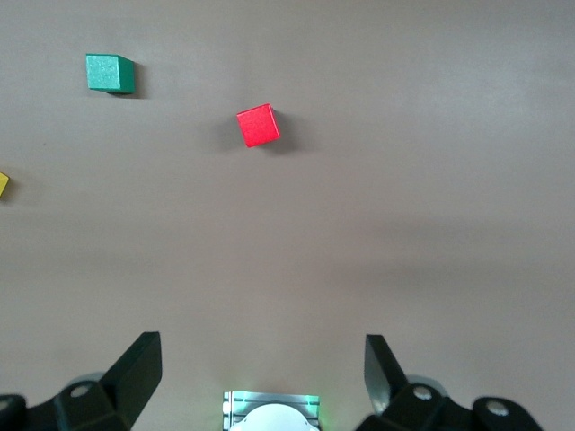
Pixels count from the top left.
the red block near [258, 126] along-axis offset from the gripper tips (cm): 34.4
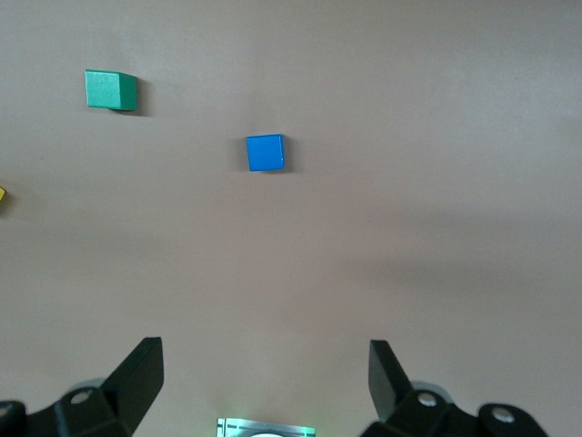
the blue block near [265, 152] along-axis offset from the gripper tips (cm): 35.0
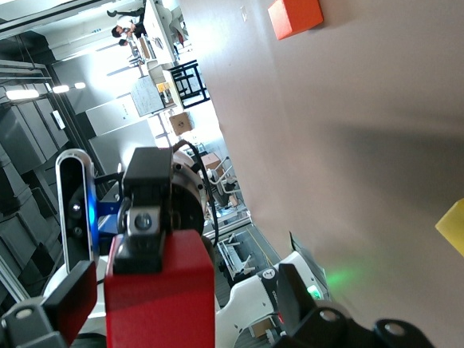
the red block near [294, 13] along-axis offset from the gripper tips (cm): 26.4
